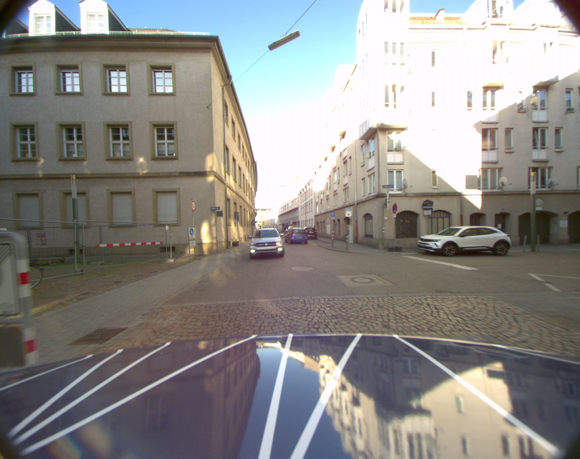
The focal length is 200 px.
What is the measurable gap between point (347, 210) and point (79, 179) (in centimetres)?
1871

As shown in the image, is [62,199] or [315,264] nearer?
[315,264]

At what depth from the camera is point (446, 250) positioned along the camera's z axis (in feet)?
34.1

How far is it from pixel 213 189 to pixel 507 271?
47.4ft

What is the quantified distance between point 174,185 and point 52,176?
7318 mm

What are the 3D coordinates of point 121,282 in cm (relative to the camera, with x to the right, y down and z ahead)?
(-559, 167, 669)

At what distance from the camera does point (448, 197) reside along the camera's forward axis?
1352cm

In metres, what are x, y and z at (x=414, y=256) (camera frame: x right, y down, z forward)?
(7.04, 1.40, 11.65)

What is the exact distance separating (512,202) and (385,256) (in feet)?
33.3

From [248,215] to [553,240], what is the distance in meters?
28.4

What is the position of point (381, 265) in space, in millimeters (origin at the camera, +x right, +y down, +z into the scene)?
(3821, 1423, 8636)

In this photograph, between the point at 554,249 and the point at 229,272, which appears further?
the point at 554,249

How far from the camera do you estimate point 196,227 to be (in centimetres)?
1300

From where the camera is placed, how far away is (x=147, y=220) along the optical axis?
12.9 metres

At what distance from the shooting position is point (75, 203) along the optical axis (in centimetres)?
1287

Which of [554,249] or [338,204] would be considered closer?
[554,249]

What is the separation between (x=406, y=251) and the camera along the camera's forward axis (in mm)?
13485

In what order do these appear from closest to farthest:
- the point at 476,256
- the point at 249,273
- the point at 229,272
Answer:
the point at 249,273
the point at 229,272
the point at 476,256

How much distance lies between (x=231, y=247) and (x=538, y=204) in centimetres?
2223

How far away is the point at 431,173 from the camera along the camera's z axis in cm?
1348

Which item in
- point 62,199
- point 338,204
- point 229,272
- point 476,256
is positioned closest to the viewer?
point 229,272

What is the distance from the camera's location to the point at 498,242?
33.8 ft

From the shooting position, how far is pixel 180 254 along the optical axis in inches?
510
